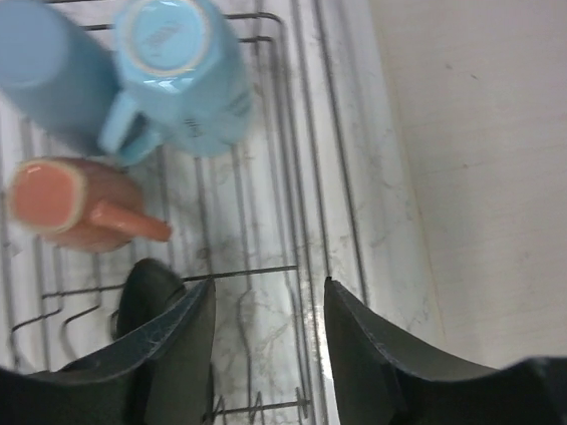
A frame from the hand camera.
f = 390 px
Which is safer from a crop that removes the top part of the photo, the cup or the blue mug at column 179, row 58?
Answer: The cup.
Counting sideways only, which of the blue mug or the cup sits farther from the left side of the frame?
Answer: The blue mug.
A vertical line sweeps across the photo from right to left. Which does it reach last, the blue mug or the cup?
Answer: The cup.
